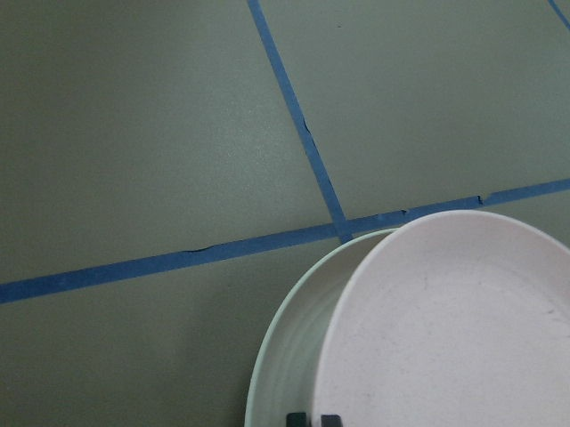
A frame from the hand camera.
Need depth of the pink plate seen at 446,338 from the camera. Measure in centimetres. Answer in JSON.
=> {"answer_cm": 22.0}
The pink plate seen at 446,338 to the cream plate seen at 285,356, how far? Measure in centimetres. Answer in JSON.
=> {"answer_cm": 8.6}
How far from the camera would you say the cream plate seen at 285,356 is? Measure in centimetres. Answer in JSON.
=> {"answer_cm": 21.1}
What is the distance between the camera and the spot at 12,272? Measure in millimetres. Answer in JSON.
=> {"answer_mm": 213}
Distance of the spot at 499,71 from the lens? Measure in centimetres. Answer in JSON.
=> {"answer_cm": 40.6}
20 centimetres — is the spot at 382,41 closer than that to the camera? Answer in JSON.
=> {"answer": false}
